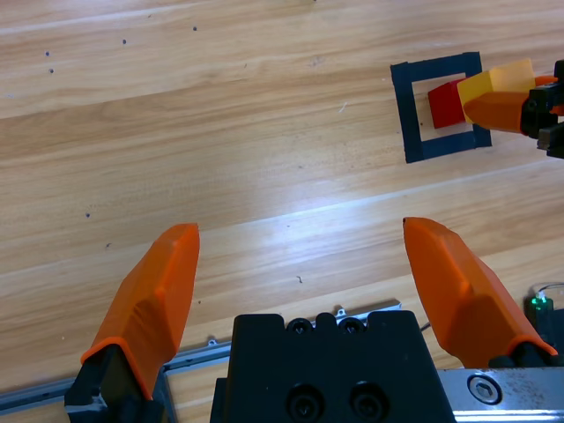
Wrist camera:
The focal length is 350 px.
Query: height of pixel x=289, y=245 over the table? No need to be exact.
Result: Approx. 0 millimetres
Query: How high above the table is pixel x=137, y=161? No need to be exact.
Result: Approx. 0 millimetres
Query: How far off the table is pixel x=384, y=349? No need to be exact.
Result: Approx. 281 millimetres
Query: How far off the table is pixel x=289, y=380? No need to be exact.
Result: Approx. 285 millimetres
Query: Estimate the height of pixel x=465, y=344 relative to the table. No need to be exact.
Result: Approx. 260 millimetres
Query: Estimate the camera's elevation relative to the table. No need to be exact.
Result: Approx. 349 millimetres
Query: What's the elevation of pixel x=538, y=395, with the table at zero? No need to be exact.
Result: Approx. 290 millimetres
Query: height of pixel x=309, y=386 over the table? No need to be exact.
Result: Approx. 286 millimetres
